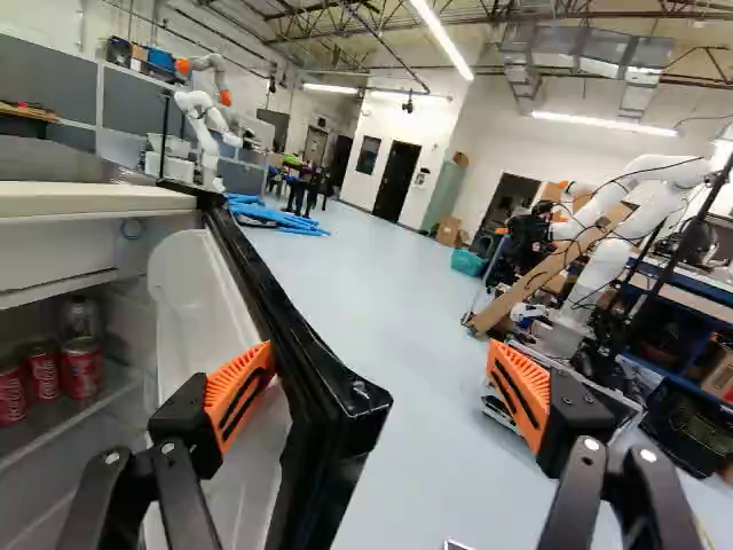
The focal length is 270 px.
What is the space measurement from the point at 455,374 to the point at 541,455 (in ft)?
5.575

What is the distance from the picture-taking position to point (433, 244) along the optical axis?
611.4 centimetres

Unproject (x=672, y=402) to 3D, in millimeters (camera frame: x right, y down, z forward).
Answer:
(1856, 733, 1662)

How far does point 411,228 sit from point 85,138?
19.260ft

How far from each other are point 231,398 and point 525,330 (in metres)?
1.543

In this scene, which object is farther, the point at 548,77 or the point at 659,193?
the point at 548,77

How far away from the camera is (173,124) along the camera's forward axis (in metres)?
2.488

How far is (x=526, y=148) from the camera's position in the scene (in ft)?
19.273

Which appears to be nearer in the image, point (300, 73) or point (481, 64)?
point (481, 64)

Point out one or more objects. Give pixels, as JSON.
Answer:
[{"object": "clear bottle", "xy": [79, 317]}]

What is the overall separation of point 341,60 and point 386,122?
6.032 ft

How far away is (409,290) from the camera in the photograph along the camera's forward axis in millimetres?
2896

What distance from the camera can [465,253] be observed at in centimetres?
437.6

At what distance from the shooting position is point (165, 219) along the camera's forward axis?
0.450 metres

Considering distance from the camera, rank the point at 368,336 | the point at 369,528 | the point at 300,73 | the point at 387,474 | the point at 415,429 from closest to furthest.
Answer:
the point at 369,528 → the point at 387,474 → the point at 415,429 → the point at 368,336 → the point at 300,73

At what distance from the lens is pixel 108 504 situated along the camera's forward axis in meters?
0.083

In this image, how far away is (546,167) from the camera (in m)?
5.687

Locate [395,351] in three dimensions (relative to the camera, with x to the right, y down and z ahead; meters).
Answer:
(0.114, 0.413, 1.741)
